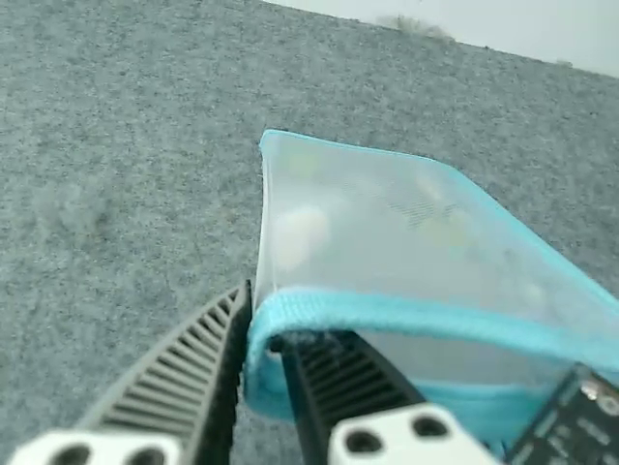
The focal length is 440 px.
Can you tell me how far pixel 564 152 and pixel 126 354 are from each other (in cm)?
31.8

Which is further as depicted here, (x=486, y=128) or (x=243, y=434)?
(x=486, y=128)

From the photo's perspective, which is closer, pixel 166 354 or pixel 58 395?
pixel 166 354

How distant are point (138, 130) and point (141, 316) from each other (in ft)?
0.40

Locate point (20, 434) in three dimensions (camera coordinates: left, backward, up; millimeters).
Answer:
(116, -175, -81)

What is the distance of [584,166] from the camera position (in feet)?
1.04

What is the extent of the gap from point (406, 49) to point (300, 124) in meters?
0.13

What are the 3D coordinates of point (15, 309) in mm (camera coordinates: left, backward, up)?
(135, -202, -35)

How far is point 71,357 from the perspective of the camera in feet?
0.64

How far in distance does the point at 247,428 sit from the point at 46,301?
111mm

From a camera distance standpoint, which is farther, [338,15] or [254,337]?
[338,15]

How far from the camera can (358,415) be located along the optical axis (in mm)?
84

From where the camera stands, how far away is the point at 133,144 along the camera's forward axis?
265mm

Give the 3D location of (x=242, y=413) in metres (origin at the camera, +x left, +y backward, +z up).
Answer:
(0.029, -0.194, -0.080)

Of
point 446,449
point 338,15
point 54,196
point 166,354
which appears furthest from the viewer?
point 338,15

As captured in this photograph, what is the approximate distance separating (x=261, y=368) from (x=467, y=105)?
288 mm

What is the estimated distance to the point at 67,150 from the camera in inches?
10.01

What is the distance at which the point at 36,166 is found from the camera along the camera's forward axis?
0.805 feet

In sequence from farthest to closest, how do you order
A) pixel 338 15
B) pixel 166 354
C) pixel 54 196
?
pixel 338 15
pixel 54 196
pixel 166 354

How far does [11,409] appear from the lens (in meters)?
0.18

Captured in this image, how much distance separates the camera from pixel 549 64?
0.38 meters

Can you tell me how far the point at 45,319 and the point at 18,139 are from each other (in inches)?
4.60

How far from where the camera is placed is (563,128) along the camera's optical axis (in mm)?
335
